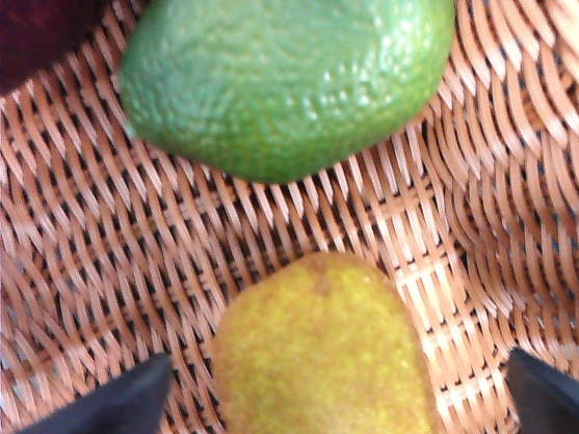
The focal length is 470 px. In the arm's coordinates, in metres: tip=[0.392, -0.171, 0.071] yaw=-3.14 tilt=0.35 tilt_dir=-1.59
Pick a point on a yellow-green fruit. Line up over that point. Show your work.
Yellow-green fruit: at (327, 379)
Where the gripper would land: (344, 363)
Gap right in the image ≈ -0.004 m
Gap up in the image ≈ -0.002 m
Image right, in the arm's axes = (cos(yaw), sin(yaw)) = (cos(-3.14), sin(-3.14)) = (-1.000, -0.002)
Image up, in the arm's axes = (-sin(yaw), cos(yaw)) = (0.002, -1.000)
Move = gap right * image right + gap up * image up = -0.004 * (-1.000, -0.002) + (-0.002) * (0.002, -1.000) = (0.004, 0.002) m
Target = tip + move = (0.392, -0.171) + (0.004, 0.002) = (0.396, -0.169) m
Distance to move = sqrt(0.004^2 + 0.002^2) = 0.004 m
Lined up before moving (within 0.02 m)? 0.004 < 0.02, so yes
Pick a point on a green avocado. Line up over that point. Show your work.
Green avocado: at (286, 78)
Where the gripper would land: (344, 363)
Gap right in the image ≈ -0.013 m
Gap up in the image ≈ 0.067 m
Image right, in the arm's axes = (cos(yaw), sin(yaw)) = (cos(-3.14), sin(-3.14)) = (-1.000, -0.002)
Image up, in the arm's axes = (-sin(yaw), cos(yaw)) = (0.002, -1.000)
Move = gap right * image right + gap up * image up = -0.013 * (-1.000, -0.002) + 0.067 * (0.002, -1.000) = (0.013, -0.067) m
Target = tip + move = (0.392, -0.171) + (0.013, -0.067) = (0.405, -0.238) m
Distance to move = sqrt(0.013^2 + (-0.067)^2) = 0.068 m
Lined up before moving (within 0.02 m)? 0.068 >= 0.02, so no
